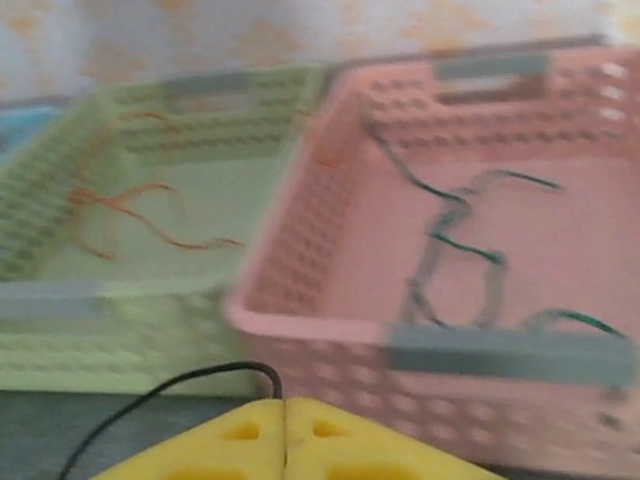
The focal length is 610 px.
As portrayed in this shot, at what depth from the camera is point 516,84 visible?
0.439 meters

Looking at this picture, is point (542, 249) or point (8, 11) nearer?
point (542, 249)

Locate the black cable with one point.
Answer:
(190, 376)

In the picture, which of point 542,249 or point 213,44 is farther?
point 213,44

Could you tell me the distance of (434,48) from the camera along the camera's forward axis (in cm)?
47.9

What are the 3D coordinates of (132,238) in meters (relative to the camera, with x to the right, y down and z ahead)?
(-0.141, -0.001, 0.452)

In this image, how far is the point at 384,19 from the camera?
1.543 ft

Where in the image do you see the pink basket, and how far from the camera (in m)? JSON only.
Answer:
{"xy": [311, 235], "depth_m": 0.345}

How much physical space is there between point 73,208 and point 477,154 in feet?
1.050

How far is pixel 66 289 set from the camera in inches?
10.54

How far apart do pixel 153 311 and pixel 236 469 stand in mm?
211

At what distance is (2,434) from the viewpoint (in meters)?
0.315

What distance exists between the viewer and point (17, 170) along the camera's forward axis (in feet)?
1.367

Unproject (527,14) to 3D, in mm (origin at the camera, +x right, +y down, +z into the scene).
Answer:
(157, -170, 456)

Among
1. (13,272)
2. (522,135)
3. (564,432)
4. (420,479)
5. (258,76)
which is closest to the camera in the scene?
(420,479)

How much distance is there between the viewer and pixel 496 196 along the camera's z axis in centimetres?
42.8

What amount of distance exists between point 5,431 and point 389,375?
0.213m

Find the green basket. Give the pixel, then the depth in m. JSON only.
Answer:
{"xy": [16, 250], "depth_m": 0.411}

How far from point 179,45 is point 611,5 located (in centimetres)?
33.9

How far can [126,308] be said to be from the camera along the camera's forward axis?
0.272 m
